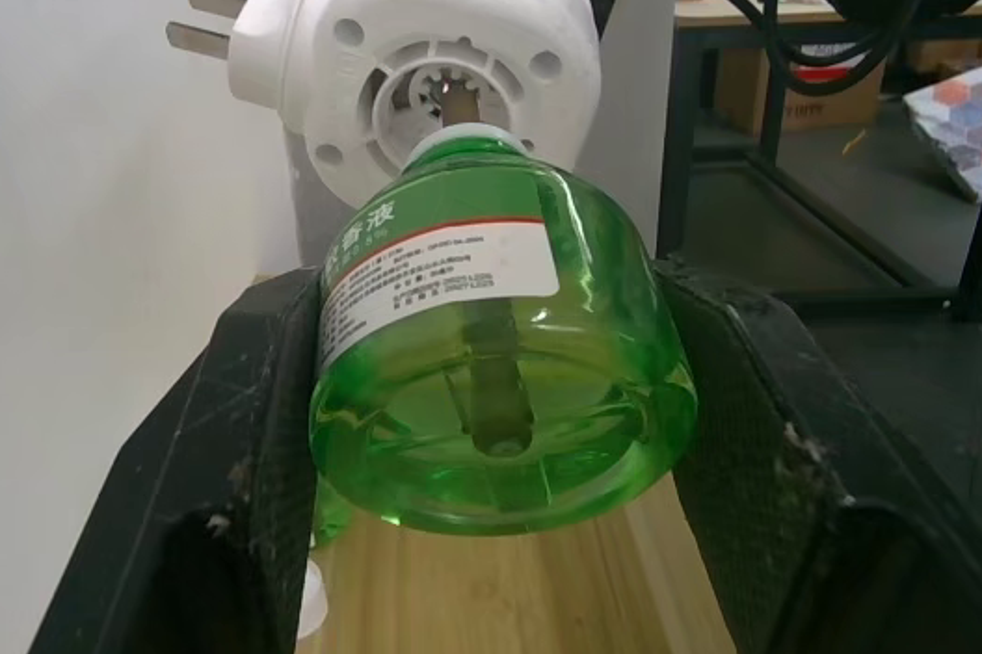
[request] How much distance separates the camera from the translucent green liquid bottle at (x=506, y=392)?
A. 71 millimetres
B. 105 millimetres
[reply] A
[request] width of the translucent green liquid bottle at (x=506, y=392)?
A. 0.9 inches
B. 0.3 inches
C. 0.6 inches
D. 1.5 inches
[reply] D
